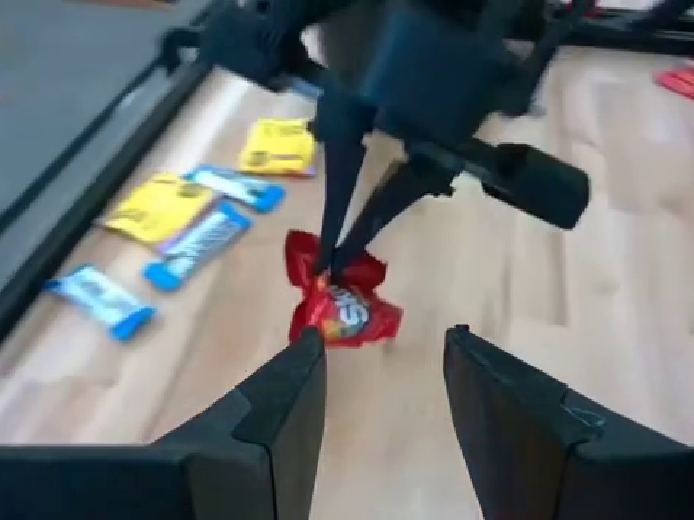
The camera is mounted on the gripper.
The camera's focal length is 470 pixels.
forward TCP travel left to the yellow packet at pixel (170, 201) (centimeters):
31.8
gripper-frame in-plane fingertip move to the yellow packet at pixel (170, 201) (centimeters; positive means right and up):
[-16.7, -3.4]
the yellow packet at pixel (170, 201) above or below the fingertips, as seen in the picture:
above
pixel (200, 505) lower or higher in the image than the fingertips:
lower
